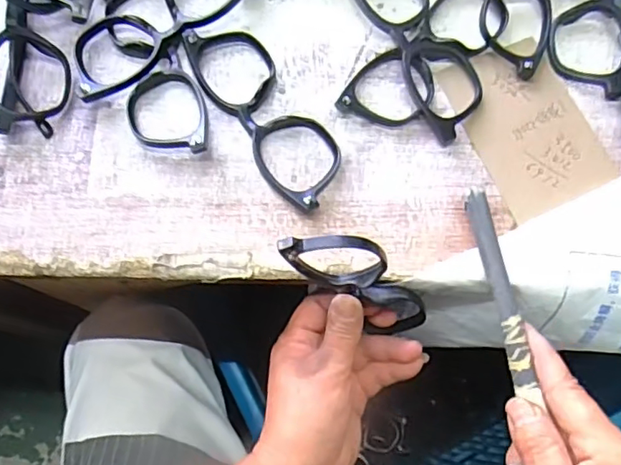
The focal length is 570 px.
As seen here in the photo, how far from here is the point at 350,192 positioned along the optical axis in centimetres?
34.4

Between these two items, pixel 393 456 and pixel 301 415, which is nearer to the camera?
pixel 301 415

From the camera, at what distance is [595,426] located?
26.7 cm

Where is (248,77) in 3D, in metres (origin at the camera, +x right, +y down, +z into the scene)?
(-0.040, -0.101, 0.368)

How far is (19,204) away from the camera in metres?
0.334

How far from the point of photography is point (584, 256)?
330 mm

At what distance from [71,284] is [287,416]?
0.333m

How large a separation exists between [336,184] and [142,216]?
0.118 metres

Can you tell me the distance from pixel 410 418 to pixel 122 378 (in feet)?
1.759

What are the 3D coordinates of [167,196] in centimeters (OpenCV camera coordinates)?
(-8.6, -2.2, 33.8)

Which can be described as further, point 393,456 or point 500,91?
point 393,456

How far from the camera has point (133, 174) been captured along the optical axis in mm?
342

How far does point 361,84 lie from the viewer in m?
0.366

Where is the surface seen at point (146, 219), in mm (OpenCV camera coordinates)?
(-98, -8, 333)

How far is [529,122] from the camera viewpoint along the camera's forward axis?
1.180 feet

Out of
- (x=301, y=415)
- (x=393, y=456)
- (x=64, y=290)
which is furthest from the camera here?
(x=393, y=456)

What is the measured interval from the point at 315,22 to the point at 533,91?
148mm

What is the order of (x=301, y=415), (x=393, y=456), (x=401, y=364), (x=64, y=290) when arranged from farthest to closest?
(x=393, y=456) > (x=64, y=290) > (x=401, y=364) > (x=301, y=415)

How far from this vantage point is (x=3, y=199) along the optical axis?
1.098 ft

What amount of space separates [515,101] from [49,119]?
0.294 metres

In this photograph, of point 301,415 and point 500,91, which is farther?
point 500,91

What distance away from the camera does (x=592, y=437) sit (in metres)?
0.266

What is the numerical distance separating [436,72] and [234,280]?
0.189 metres
